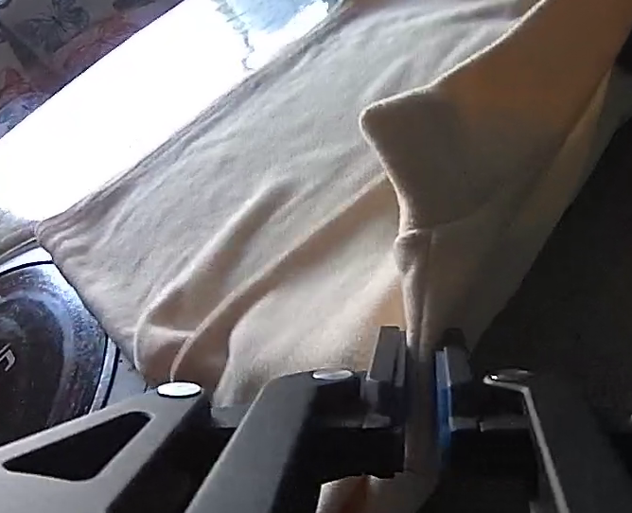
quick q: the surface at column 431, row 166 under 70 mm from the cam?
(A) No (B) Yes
A
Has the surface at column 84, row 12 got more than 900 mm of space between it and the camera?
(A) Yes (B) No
A
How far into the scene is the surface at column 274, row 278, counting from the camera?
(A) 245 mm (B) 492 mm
A
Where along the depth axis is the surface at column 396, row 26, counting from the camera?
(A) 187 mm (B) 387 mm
B
